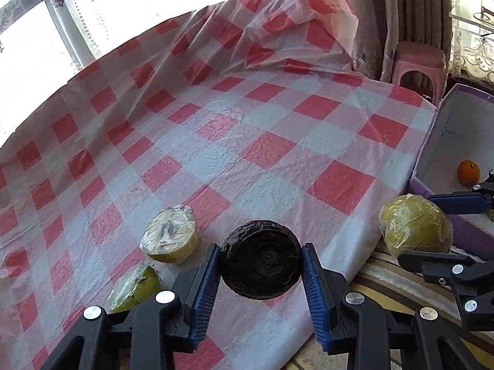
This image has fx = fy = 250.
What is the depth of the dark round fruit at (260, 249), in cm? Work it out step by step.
True span ≈ 3.8 cm
Edge pixels: (260, 220), (260, 299)
Span in pixels = 299 − 220 = 79 px
Depth = focal length × true span / span in pixels = 250 × 3.8 / 79 = 12.0 cm
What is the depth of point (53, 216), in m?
0.357
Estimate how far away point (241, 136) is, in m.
0.352
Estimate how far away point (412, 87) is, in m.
1.284
